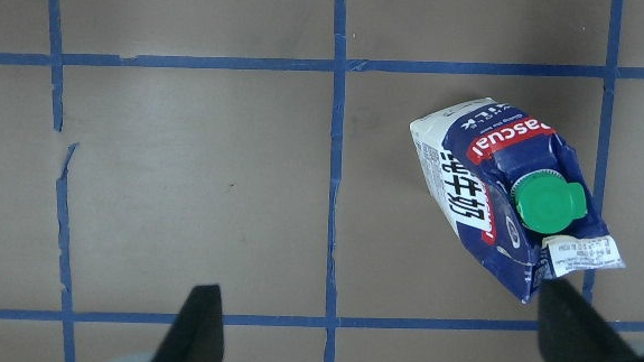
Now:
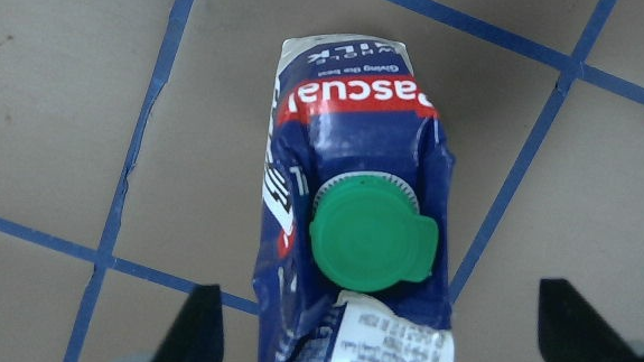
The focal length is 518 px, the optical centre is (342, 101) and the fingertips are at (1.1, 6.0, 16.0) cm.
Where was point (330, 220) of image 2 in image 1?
[526, 201]
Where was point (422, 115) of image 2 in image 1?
[548, 134]
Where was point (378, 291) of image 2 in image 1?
[563, 230]
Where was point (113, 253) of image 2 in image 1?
[337, 315]
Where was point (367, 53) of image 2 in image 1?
[498, 112]
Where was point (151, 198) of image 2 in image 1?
[353, 265]
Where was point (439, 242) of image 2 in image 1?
[585, 193]
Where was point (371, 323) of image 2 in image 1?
[566, 248]
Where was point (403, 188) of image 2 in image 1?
[554, 173]
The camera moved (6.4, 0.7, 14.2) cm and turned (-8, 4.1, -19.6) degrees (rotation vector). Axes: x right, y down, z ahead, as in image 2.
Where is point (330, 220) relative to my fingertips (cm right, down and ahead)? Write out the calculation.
In image 1: (526, 201)
Lens distortion: small
Corrected for the turn = (526, 201) rotated by (8, -4.1, 19.6) degrees = (452, 175)
Disparity in x = 452 - 330 = 122 px
Pixels from centre = 452 - 342 = 110 px
Depth = (focal length * move right - pixels from centre * move ahead) / disparity = (518 * 6.4 - 110 * 14.2) / 122 = (3315.2 - 1562) / 122 = 1753.2 / 122 = 14.4 cm
Right of the camera = (x - centre x) * depth / focal length = (330 - 342) * 14.4 / 518 = -0.3 cm
Down from the camera = (y - centre y) * depth / focal length = (220 - 101) * 14.4 / 518 = 3.3 cm
From the fingertips = (right, down, depth) - fingertips = (-0.3, 3.3, 14.4) - (1.1, 6.0, 16.0) = (-1.4, -2.7, -1.6) cm
Would closing now pinch that exact spot? no
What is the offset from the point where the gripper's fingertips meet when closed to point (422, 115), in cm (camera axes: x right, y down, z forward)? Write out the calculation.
In image 1: (548, 134)
Lens distortion: small
Corrected for the turn = (548, 134) rotated by (8, -4.1, 19.6) degrees = (495, 122)
Disparity in x = 495 - 422 = 73 px
Pixels from centre = 495 - 342 = 153 px
Depth = (focal length * move right - pixels from centre * move ahead) / disparity = (518 * 6.4 - 153 * 14.2) / 73 = (3315.2 - 2172.6) / 73 = 1142.6 / 73 = 15.7 cm
Right of the camera = (x - centre x) * depth / focal length = (422 - 342) * 15.7 / 518 = 2.4 cm
Down from the camera = (y - centre y) * depth / focal length = (115 - 101) * 15.7 / 518 = 0.4 cm
From the fingertips = (right, down, depth) - fingertips = (2.4, 0.4, 15.7) - (1.1, 6.0, 16.0) = (1.3, -5.6, -0.3) cm
Would closing now pinch that exact spot? no
